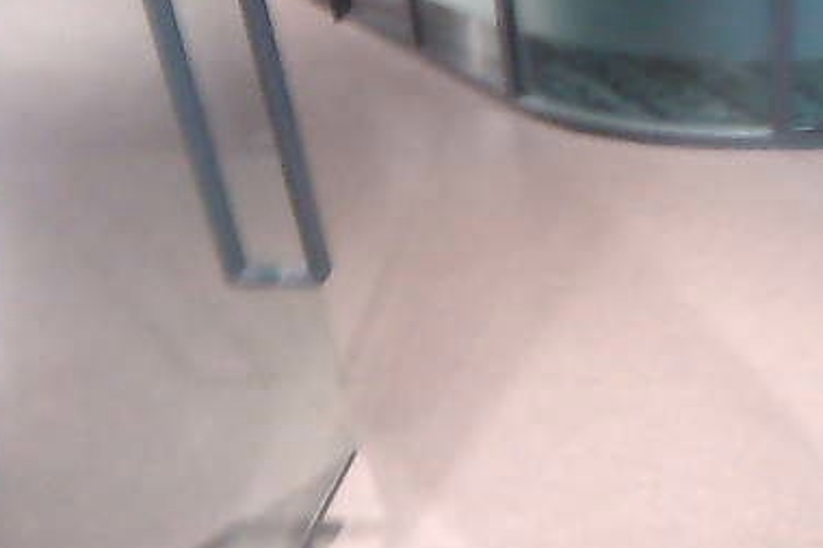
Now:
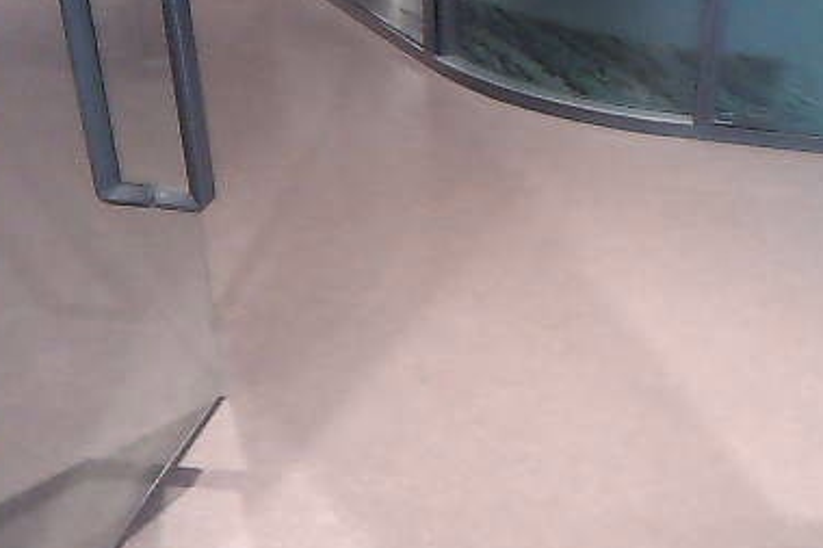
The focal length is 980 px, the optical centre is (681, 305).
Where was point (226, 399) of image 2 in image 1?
[360, 452]
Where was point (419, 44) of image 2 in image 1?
[501, 88]
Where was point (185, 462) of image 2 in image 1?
[328, 515]
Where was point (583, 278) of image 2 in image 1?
[680, 301]
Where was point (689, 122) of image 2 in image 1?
[770, 132]
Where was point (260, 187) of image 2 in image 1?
[371, 244]
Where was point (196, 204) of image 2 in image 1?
[315, 281]
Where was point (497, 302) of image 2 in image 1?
[599, 334]
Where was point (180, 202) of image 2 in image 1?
[301, 281]
